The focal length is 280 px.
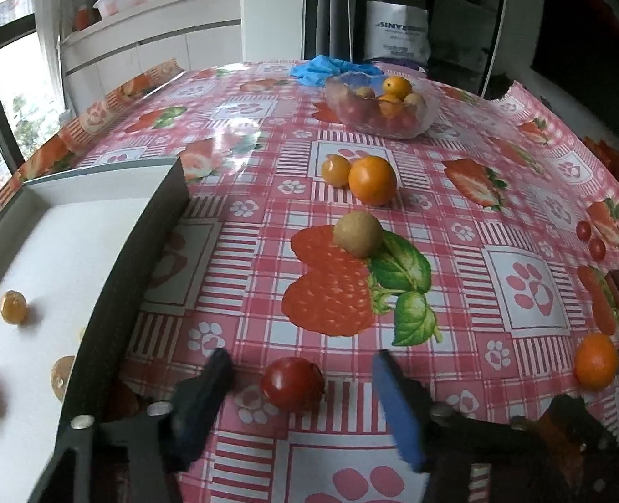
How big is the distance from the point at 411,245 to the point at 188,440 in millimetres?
159

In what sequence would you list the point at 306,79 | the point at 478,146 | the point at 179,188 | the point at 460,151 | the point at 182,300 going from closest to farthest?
the point at 182,300 < the point at 179,188 < the point at 460,151 < the point at 478,146 < the point at 306,79

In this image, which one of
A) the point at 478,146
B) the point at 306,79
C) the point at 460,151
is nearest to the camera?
the point at 460,151

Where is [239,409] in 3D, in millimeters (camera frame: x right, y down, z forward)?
(-30, 66, 103)

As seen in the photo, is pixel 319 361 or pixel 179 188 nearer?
pixel 319 361

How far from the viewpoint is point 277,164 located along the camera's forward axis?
0.224 metres

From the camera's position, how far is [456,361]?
0.394 feet

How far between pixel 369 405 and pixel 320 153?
0.202 m

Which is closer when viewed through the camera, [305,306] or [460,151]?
[305,306]

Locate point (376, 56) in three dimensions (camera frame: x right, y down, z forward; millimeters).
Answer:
(308, -900, 1037)

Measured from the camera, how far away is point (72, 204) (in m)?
0.189

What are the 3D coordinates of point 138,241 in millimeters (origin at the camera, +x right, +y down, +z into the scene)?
(-89, -7, 128)

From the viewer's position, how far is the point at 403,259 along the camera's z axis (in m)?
0.162

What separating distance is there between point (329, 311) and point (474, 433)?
92mm

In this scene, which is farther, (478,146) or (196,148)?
(478,146)

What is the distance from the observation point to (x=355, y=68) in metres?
0.412

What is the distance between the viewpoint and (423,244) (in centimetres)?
17.2

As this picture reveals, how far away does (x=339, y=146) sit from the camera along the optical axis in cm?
25.1

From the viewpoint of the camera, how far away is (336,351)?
4.86 inches

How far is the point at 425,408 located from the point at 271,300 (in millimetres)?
92

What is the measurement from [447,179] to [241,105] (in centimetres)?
26.2

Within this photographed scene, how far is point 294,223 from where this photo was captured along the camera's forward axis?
0.583 ft

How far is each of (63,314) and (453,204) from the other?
289 millimetres
